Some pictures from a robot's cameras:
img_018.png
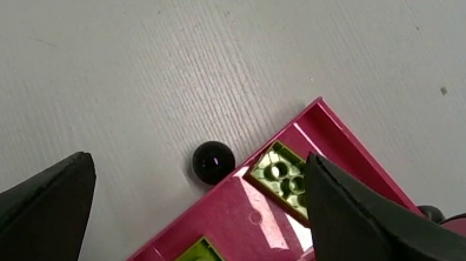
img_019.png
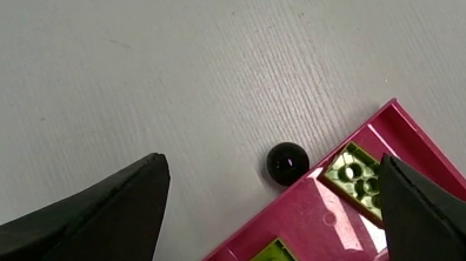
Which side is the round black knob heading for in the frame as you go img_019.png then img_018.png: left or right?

Left.

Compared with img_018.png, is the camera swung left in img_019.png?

Yes.

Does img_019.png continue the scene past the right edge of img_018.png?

No.

